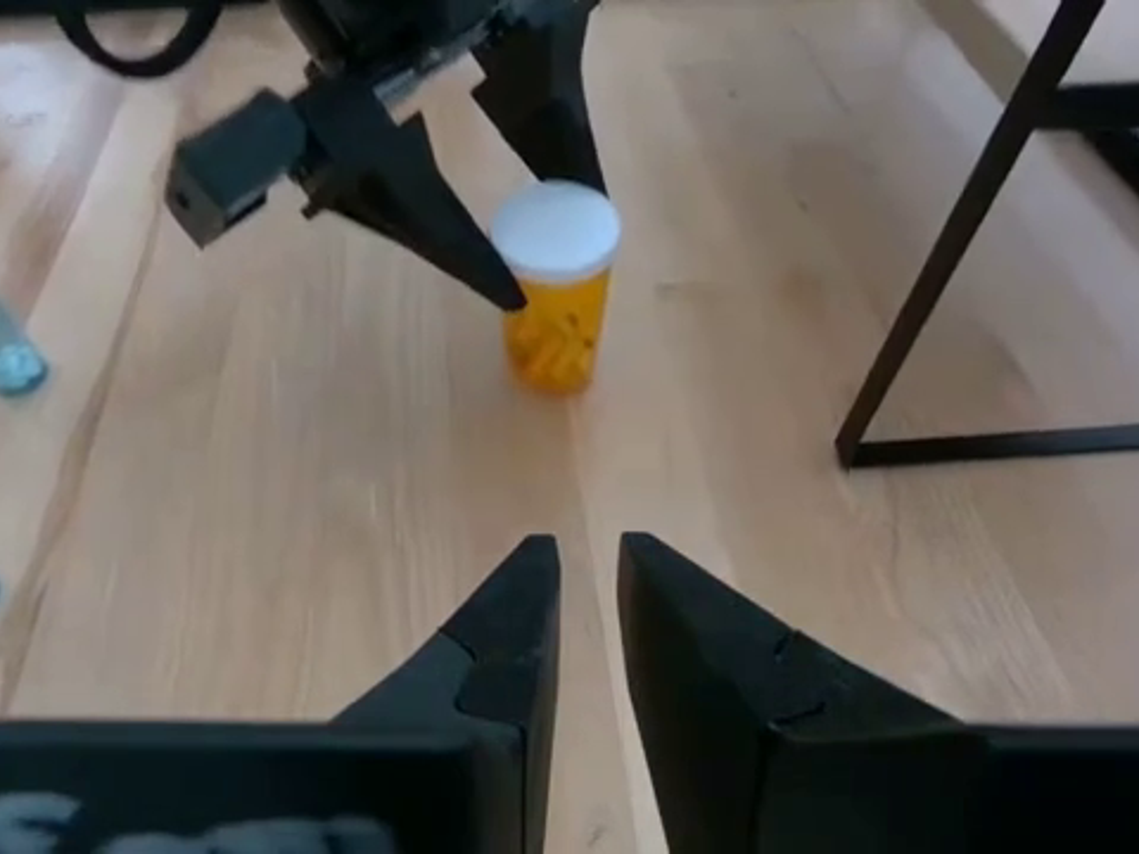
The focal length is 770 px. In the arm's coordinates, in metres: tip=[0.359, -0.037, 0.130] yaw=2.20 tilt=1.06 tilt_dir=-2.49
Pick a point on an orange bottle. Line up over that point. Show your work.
Orange bottle: at (556, 295)
Going straight down, the gripper lands at: (568, 814)
Offset right in the picture: about 0.001 m
Offset up in the picture: about 0.149 m
Picture right, in the arm's axes = (cos(yaw), sin(yaw)) = (cos(2.20), sin(2.20)) = (-0.589, 0.808)
Picture up, in the arm's axes = (-sin(yaw), cos(yaw)) = (-0.808, -0.589)
Move = offset right * picture right + offset up * picture up = 0.001 * (-0.589, 0.808) + 0.149 * (-0.808, -0.589) = (-0.121, -0.087) m
New position = tip + move = (0.359, -0.037) + (-0.121, -0.087) = (0.238, -0.124) m
Distance to move = sqrt((-0.121)^2 + (-0.087)^2) = 0.149 m
Lined up to begin with (within 0.02 m)? 0.149 >= 0.02, so no
